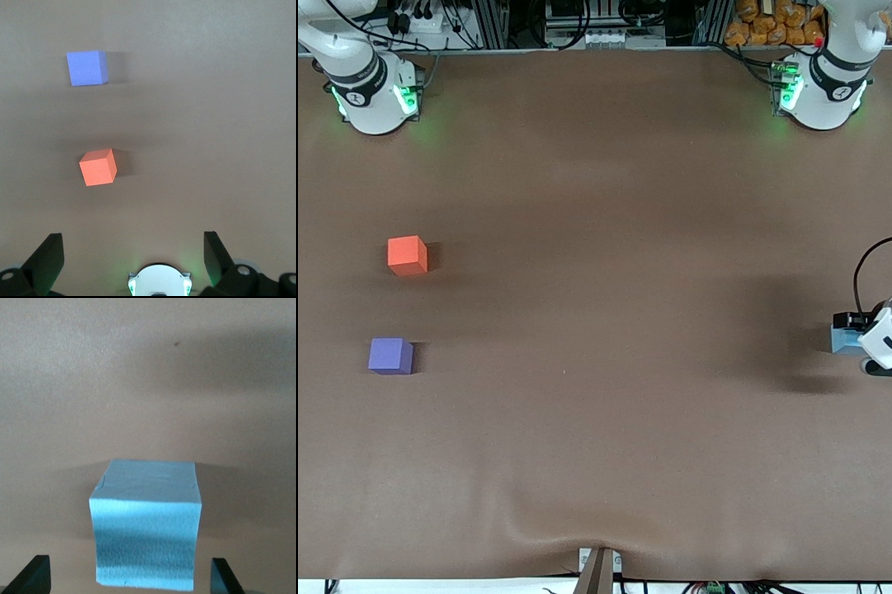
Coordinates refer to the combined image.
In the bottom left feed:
The sideways and vertical offset from the gripper's axis to the block at 146,534 is 0.9 cm to the right and 3.1 cm up.
The block at 146,534 has a depth from the camera of 14.1 cm.
